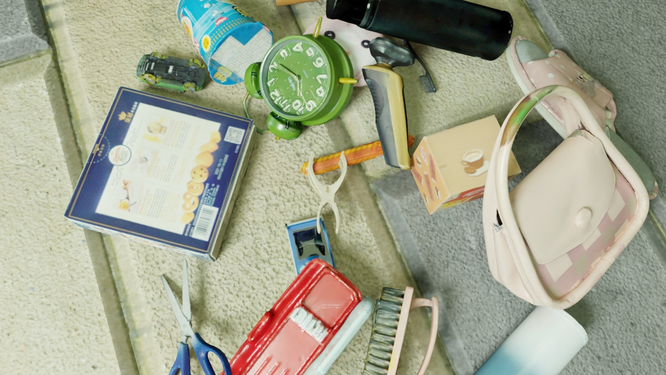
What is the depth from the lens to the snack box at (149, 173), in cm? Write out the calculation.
Opposite edges: (90, 152), (238, 190)
True span parallel to the image plane ≈ 19.0 cm
Apparent span = sqrt((238 - 90)^2 + (190 - 152)^2) = 153 px
Focal length ≈ 480 px
Depth = focal length * true span / apparent span = 480 * 19.0 / 153 = 59.6 cm
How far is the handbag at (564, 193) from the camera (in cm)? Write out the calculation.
Opposite edges: (562, 85), (562, 309)
True span parallel to the image plane ≈ 24.6 cm
Apparent span = 309 - 85 = 224 px
Depth = focal length * true span / apparent span = 480 * 24.6 / 224 = 52.7 cm
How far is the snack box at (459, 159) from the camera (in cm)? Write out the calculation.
Opposite edges: (415, 184), (511, 151)
True span parallel to the image plane ≈ 12.4 cm
Apparent span = sqrt((511 - 415)^2 + (184 - 151)^2) = 102 px
Depth = focal length * true span / apparent span = 480 * 12.4 / 102 = 58.4 cm
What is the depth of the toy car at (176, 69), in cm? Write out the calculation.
Opposite edges: (137, 65), (207, 77)
True span parallel to the image plane ≈ 9.5 cm
Apparent span = sqrt((207 - 137)^2 + (77 - 65)^2) = 71 px
Depth = focal length * true span / apparent span = 480 * 9.5 / 71 = 64.2 cm
